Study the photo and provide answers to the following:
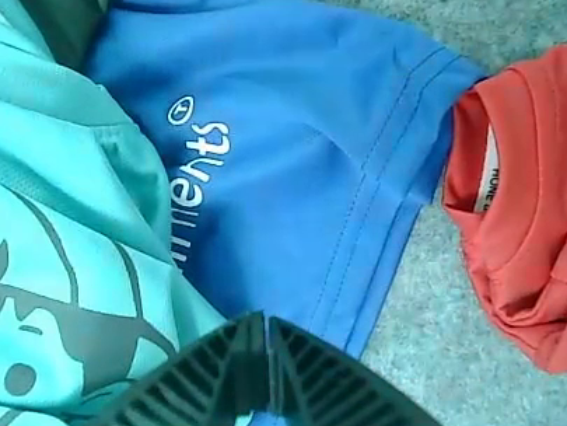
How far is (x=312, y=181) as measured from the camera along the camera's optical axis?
237 millimetres

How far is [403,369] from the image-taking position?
9.89 inches

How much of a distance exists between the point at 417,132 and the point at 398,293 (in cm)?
7.1

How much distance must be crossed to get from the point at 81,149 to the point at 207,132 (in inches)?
2.09

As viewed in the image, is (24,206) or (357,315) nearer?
(24,206)

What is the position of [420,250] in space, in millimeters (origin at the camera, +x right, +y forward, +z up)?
(54, 245, -15)

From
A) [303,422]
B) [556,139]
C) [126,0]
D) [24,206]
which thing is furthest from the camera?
[126,0]

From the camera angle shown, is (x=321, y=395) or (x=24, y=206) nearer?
(x=321, y=395)

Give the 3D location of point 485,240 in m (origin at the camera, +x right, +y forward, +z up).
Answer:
(0.071, 0.221, -0.010)

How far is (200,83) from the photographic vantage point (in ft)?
0.784

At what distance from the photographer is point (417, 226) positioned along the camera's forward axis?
24.4 cm

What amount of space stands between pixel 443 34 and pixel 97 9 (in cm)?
12.7

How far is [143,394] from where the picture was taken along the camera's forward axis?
0.102m

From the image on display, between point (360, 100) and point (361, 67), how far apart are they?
0.013 metres

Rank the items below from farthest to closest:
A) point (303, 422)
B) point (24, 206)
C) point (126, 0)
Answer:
point (126, 0)
point (24, 206)
point (303, 422)

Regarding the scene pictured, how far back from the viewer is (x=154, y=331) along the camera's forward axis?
0.204 meters

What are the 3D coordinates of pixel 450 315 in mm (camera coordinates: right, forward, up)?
(66, 247, -41)

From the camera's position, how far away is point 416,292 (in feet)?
0.811

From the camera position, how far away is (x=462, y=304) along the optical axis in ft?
0.805

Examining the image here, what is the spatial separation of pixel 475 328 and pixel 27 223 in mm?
167

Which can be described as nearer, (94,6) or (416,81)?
(416,81)

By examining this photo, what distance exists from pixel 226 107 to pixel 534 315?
13.5 centimetres

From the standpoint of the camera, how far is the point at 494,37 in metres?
0.232
